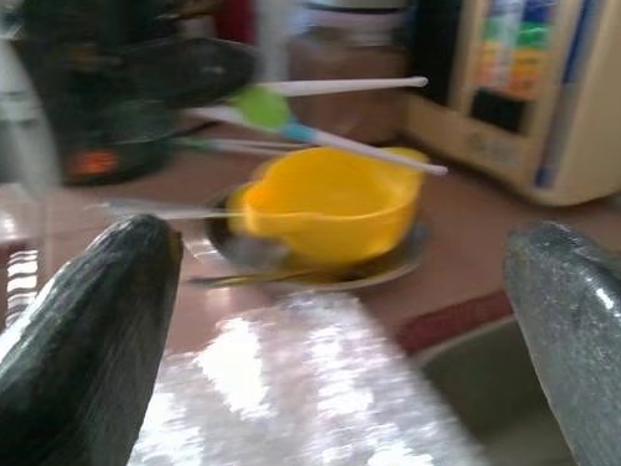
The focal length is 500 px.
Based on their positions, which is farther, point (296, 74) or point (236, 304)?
point (296, 74)

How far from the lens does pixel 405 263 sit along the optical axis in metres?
0.315

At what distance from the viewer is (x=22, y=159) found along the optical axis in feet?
0.579

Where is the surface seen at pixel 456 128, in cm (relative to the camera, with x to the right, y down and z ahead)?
(14.4, -10.3, 48.0)

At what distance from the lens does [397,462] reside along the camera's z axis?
0.184 meters

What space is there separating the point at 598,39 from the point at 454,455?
31.3 centimetres

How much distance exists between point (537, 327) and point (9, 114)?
17.3 cm

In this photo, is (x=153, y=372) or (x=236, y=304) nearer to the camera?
(x=153, y=372)

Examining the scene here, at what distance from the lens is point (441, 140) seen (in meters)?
0.502

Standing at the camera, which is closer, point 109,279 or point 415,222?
point 109,279

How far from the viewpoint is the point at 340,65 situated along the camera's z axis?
1.604ft

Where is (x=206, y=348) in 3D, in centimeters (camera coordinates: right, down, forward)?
(-5.2, 5.7, 24.9)

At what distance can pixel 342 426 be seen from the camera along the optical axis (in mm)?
201

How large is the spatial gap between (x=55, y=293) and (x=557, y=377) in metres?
0.077

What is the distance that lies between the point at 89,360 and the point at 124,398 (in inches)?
0.46

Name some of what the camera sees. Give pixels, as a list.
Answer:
- bowl (330,201)

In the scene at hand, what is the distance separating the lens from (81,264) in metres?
0.074

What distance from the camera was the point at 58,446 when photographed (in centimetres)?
5.7
